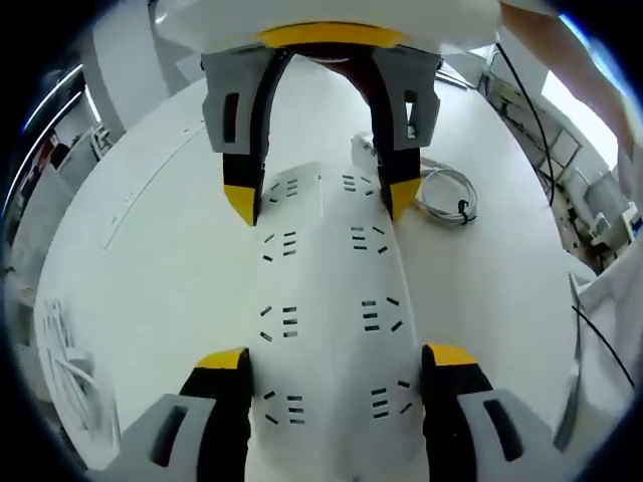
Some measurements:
camera-to-surface at x=486, y=155 distance (m) ... 0.229
more distant of the surface at x=471, y=119 / the surface at x=285, y=214 ... surface at x=471, y=119
closer: the surface at x=501, y=341 or the surface at x=173, y=140 ... surface at x=501, y=341
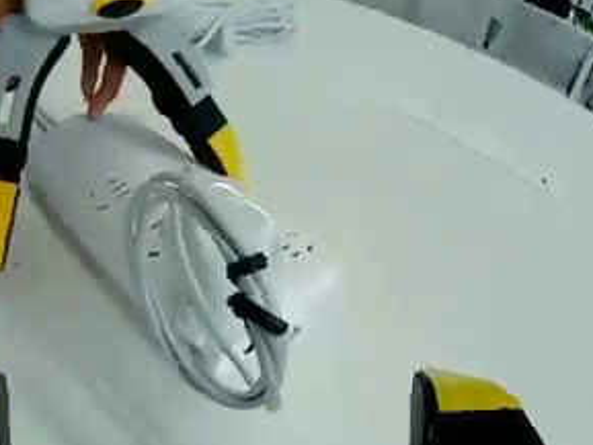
camera-to-surface at x=185, y=101 distance (m) ... 0.246
more distant of the surface at x=388, y=411 / the surface at x=74, y=405 ... surface at x=388, y=411
closer: the surface at x=569, y=294 or the surface at x=372, y=339 ... surface at x=372, y=339
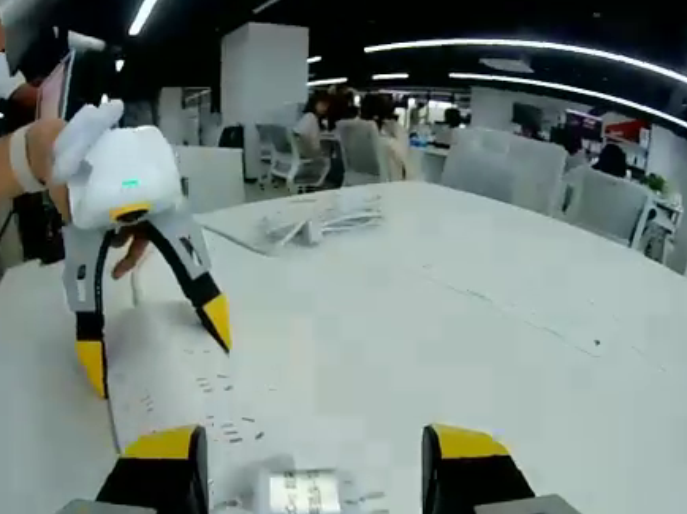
camera-to-surface at x=415, y=323 distance (m) ... 0.321
more distant of the surface at x=469, y=97 / the surface at x=148, y=448 ... surface at x=469, y=97
closer: the surface at x=279, y=81 or the surface at x=478, y=411 ... surface at x=478, y=411
